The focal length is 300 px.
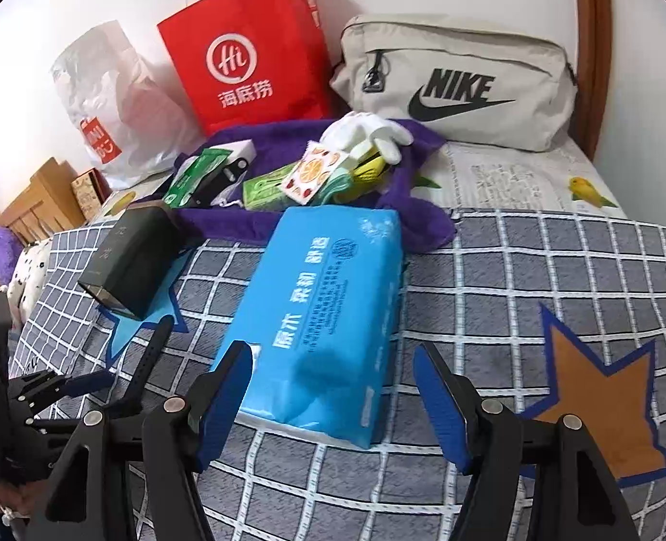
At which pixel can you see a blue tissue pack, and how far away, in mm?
(321,327), 152 mm

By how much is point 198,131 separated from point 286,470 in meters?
0.548

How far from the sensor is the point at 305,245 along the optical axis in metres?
0.192

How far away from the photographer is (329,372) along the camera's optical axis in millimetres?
137

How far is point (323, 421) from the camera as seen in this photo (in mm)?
124

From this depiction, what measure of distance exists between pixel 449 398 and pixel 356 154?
251 millimetres

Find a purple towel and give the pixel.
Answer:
(254, 227)

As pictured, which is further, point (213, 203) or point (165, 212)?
point (213, 203)

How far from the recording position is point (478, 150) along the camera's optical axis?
0.330 meters

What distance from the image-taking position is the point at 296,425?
124 millimetres

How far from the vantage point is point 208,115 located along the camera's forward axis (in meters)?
0.430

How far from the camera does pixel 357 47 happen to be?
32.9cm

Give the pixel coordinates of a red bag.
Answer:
(249,48)

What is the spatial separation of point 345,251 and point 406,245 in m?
0.076

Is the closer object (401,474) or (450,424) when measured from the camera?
(450,424)

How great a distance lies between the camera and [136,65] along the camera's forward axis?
0.333 metres

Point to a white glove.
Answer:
(369,134)

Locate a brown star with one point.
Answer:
(602, 399)

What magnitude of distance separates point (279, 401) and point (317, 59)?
1.465ft

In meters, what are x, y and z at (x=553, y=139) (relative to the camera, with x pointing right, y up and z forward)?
(0.342, 0.203, 0.332)

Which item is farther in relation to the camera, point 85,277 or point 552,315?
point 85,277

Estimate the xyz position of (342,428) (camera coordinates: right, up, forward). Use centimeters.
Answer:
(0.5, -7.2, 12.2)
